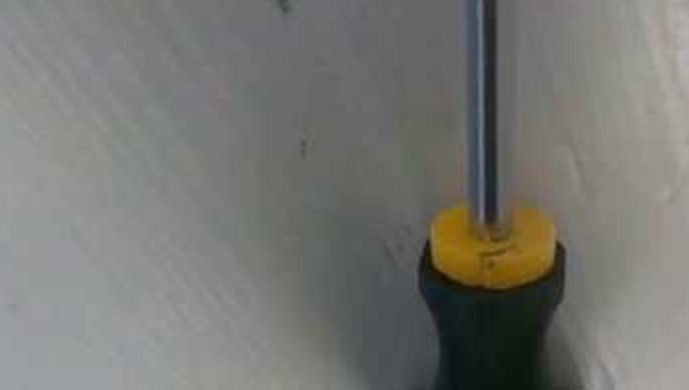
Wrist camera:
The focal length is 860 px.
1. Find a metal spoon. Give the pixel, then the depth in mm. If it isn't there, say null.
null
2. Locate a screwdriver with one point. If it isn't there, say null.
column 492, row 335
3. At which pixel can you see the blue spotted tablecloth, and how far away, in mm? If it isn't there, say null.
null
